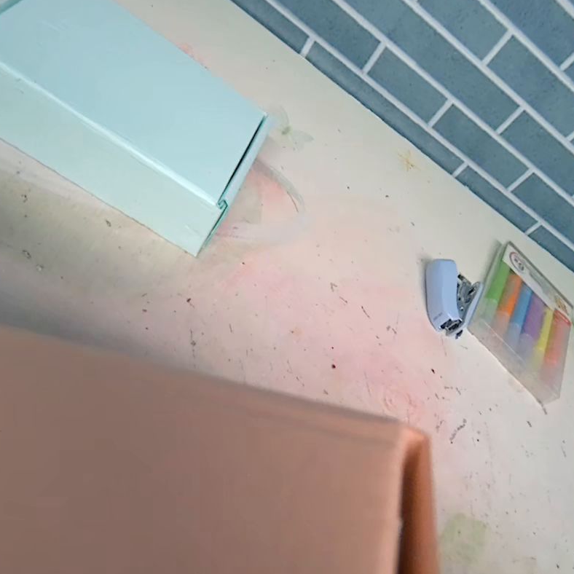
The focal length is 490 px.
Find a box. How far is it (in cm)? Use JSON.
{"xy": [65, 78], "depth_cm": 26.6}
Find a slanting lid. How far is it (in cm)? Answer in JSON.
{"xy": [56, 33], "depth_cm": 27.7}
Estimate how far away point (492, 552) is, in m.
0.34
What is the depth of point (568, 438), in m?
0.45
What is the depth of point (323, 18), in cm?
50.8
